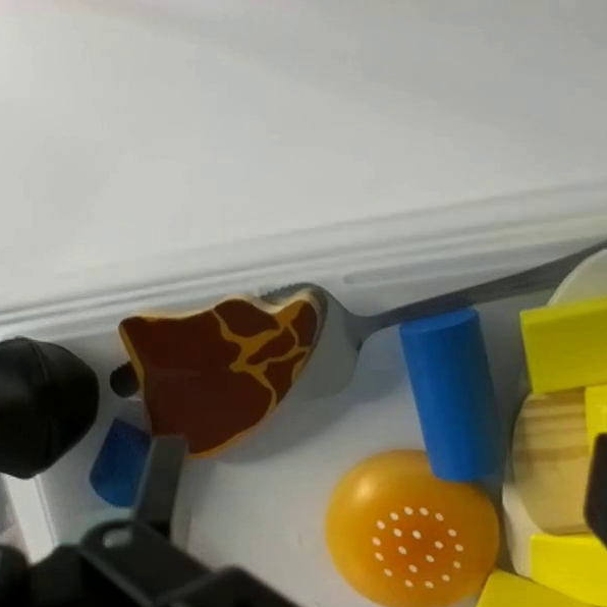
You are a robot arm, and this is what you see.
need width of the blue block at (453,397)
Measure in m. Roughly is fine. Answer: The blue block at (453,397) is roughly 0.03 m across.
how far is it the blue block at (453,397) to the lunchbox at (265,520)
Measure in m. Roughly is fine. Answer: The blue block at (453,397) and the lunchbox at (265,520) are 0.11 m apart.
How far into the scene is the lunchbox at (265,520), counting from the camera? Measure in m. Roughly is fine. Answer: The estimated depth of the lunchbox at (265,520) from the camera is 0.34 m.
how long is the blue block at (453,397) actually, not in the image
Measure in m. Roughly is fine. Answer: Tip to tip, the blue block at (453,397) measures about 0.06 m.
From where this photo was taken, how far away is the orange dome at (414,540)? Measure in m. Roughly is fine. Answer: The picture puts the orange dome at (414,540) at a depth of 0.28 m.
